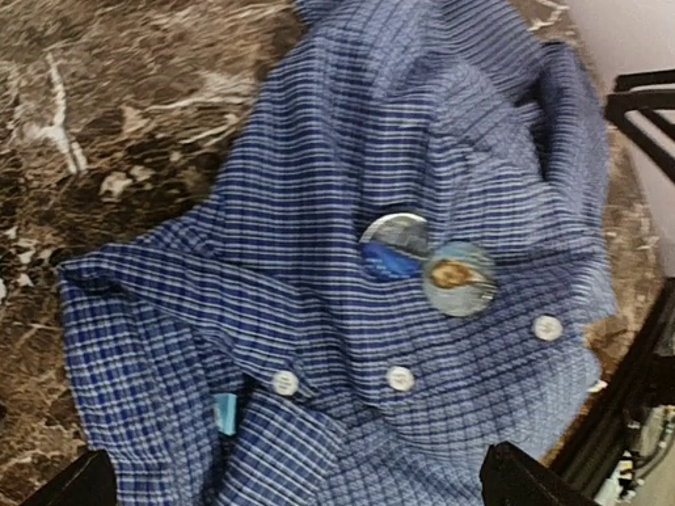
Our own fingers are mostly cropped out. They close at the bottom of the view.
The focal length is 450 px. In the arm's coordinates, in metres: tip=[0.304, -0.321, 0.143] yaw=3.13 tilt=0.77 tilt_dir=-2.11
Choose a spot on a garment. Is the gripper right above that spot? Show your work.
Garment: at (420, 102)
Spot straight below the gripper: (183, 418)
Error right in the picture ~ 0.104 m
Error up in the picture ~ 0.150 m
Picture right, in the arm's axes = (cos(yaw), sin(yaw)) = (cos(3.13), sin(3.13)) = (-1.000, 0.012)
Picture up, in the arm's axes = (-sin(yaw), cos(yaw)) = (-0.012, -1.000)
Move = error right * picture right + error up * picture up = 0.104 * (-1.000, 0.012) + 0.150 * (-0.012, -1.000) = (-0.106, -0.149) m
Target = tip + move = (0.304, -0.321) + (-0.106, -0.149) = (0.198, -0.470) m
Distance to move = sqrt((-0.106)**2 + (-0.149)**2) = 0.183 m
Lined up (within 0.02 m)? 0.183 >= 0.02, so no
